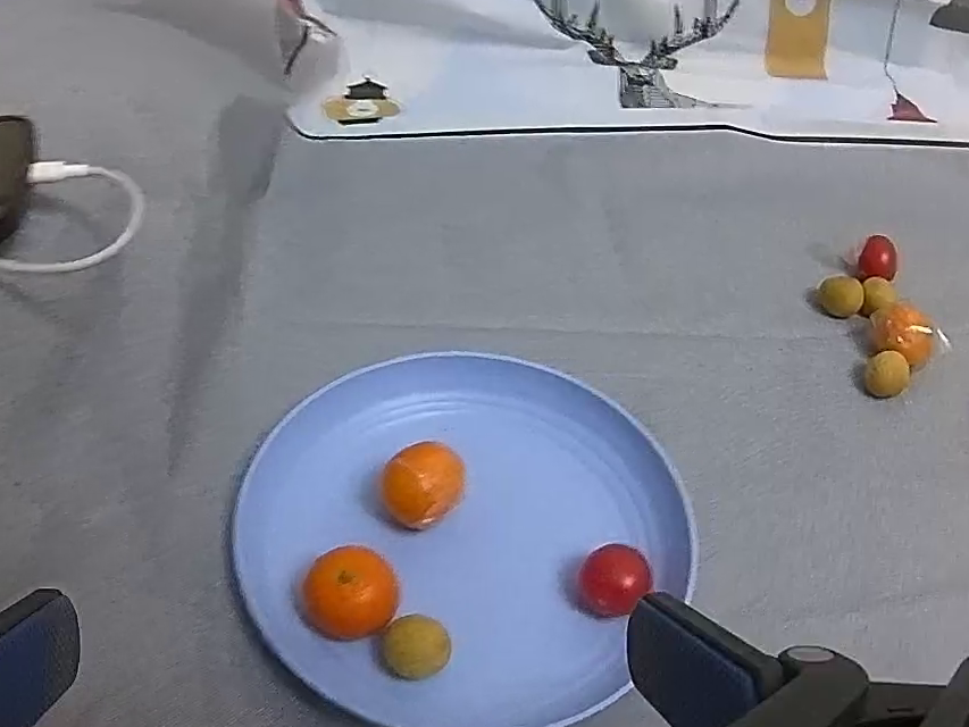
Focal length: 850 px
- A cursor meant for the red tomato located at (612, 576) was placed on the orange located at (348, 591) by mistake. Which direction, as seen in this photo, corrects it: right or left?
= right
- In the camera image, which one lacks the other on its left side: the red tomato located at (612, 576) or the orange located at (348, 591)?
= the orange
